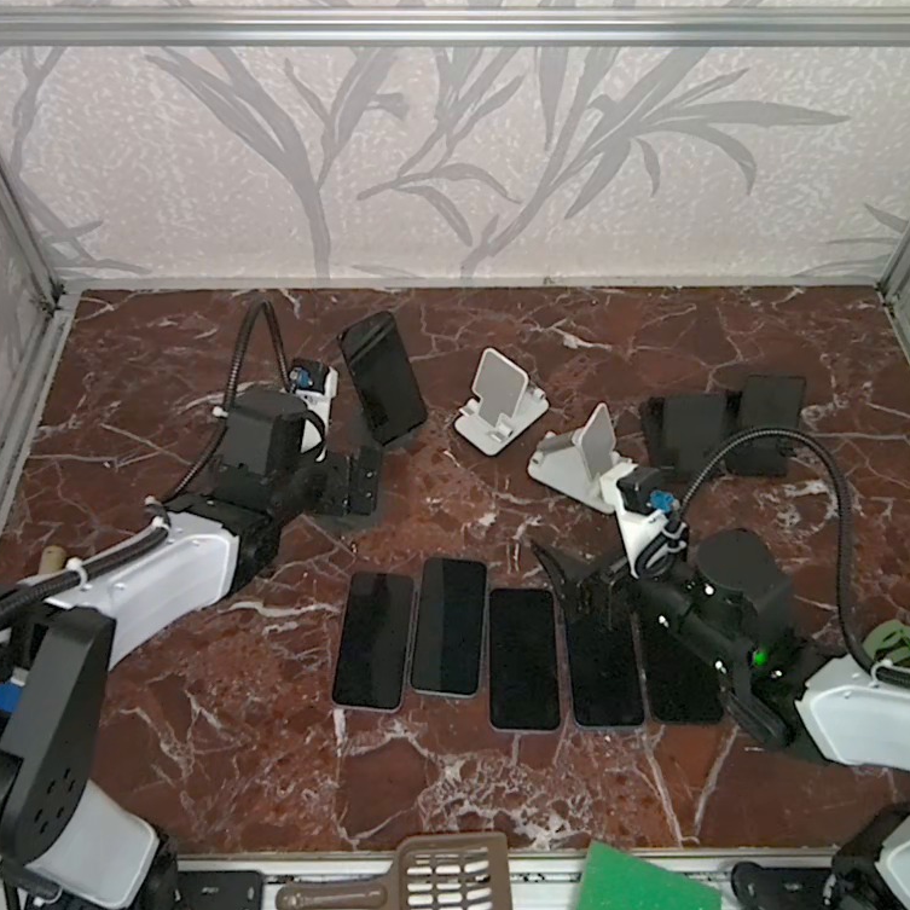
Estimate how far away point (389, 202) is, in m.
1.195
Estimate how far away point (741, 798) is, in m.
0.827
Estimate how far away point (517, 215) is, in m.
1.214
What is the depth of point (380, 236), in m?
1.235
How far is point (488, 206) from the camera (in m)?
1.193
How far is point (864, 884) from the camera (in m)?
0.664
